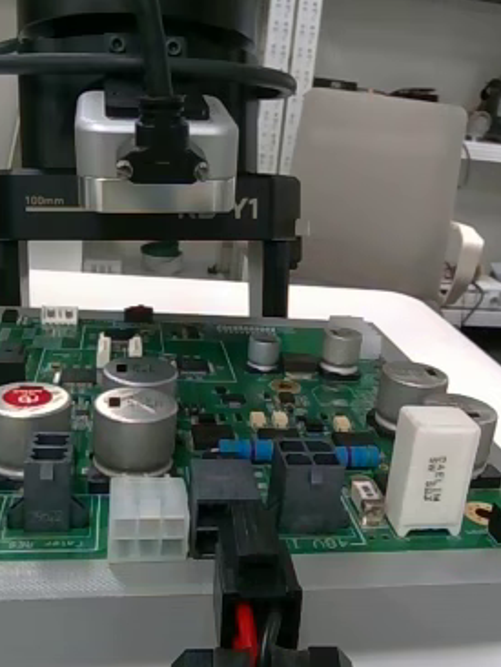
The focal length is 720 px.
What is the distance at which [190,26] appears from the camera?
0.255 metres

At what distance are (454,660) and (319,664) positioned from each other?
5.5 cm

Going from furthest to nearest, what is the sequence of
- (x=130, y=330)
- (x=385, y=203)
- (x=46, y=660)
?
(x=385, y=203), (x=130, y=330), (x=46, y=660)

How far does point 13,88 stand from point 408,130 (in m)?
1.006

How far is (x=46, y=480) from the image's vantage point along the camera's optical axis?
139 millimetres

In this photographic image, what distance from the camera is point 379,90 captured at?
304.6cm

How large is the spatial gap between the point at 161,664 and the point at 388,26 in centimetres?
317.6

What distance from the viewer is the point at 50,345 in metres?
0.231

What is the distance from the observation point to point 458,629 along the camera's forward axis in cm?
13.7

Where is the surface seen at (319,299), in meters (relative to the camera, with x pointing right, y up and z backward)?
(0.083, 0.040, -0.855)

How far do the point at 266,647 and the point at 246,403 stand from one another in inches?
3.96

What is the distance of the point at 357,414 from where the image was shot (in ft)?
0.670

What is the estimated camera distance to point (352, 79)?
3006 millimetres

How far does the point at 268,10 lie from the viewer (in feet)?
8.141

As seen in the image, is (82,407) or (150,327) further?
(150,327)

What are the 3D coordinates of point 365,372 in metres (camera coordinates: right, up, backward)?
(0.038, -0.013, -0.235)

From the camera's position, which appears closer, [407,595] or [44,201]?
[407,595]

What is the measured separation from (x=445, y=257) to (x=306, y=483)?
1.843 metres

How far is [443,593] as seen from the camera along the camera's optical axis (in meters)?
0.134

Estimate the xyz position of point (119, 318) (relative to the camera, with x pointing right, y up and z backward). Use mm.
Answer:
(-48, 6, -264)

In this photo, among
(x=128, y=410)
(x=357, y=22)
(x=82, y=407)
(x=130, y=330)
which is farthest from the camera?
(x=357, y=22)

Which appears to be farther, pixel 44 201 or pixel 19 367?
pixel 44 201

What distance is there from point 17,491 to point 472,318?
287.8cm
